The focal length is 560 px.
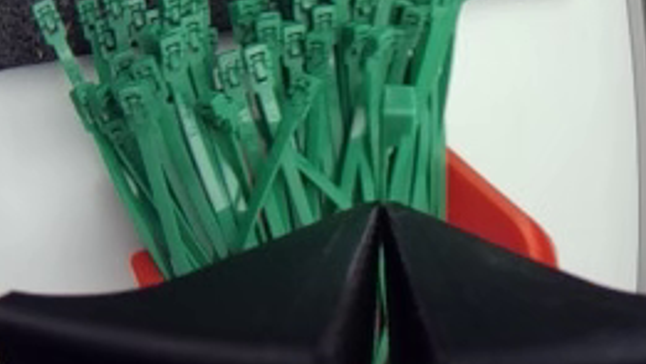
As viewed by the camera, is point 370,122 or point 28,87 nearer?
point 370,122

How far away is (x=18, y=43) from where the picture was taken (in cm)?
20.4

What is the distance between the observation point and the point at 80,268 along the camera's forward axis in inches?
9.60

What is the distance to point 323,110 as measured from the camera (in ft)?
0.623

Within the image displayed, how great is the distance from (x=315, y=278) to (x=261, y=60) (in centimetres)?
11.6

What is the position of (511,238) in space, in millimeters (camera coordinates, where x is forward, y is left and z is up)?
(218, -75, -25)

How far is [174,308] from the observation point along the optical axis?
0.049m

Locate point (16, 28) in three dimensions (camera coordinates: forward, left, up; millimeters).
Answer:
(203, 129, 56)

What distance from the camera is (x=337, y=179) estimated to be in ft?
0.664

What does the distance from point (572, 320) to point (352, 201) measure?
0.165m

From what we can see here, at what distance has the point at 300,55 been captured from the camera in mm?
184

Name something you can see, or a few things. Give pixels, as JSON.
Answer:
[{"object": "thin green cable tie", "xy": [402, 149]}]

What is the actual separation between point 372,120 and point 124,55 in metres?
0.087

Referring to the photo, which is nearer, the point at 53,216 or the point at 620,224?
the point at 53,216

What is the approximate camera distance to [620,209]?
1.464 feet

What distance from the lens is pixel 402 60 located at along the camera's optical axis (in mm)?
196

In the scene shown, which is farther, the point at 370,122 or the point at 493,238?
the point at 493,238

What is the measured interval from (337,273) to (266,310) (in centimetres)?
1.8
